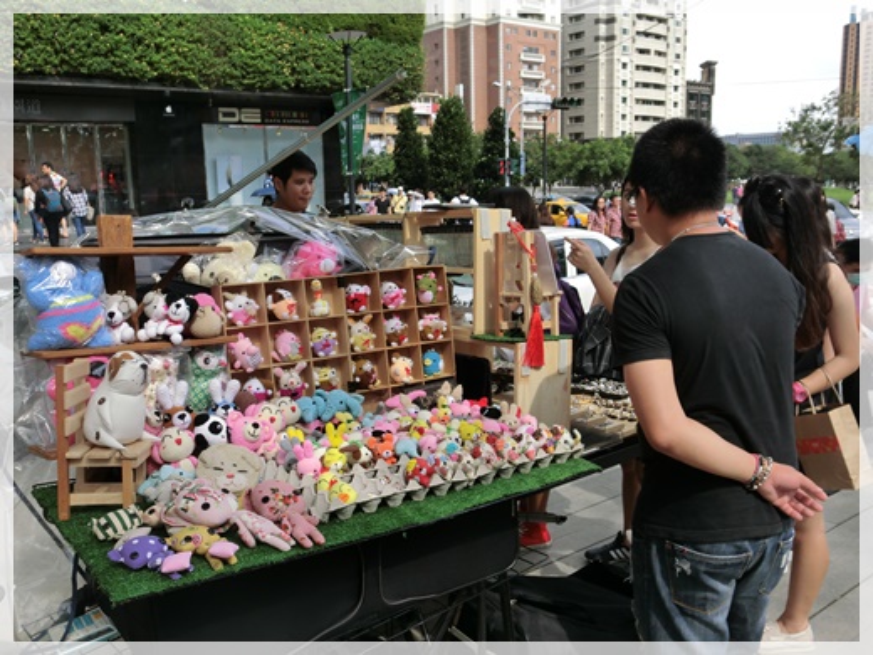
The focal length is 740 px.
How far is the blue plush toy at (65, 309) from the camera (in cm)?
233.4
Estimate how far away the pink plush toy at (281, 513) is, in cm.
206.6
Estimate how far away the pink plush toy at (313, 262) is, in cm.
315.0
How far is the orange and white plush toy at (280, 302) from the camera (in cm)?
299.1
